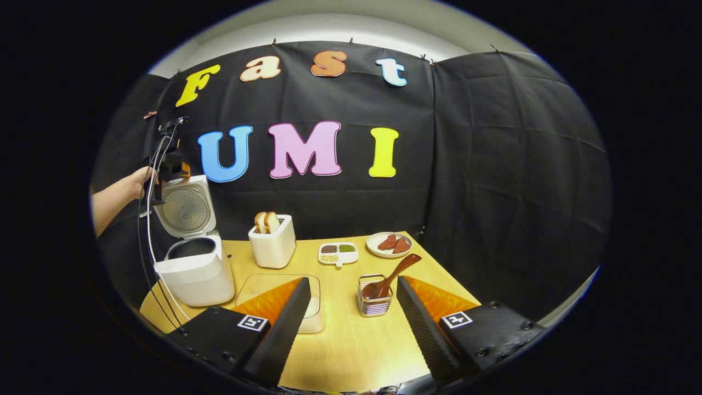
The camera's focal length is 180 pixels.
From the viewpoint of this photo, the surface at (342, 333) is 31.7 cm away.
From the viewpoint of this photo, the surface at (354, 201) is 95.7 cm away.
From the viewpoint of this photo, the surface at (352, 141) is 88.0 cm away.
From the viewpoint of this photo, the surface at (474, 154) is 75.3 cm away.
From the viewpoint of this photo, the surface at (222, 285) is 32.5 cm away.
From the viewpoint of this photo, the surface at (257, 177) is 78.5 cm away.
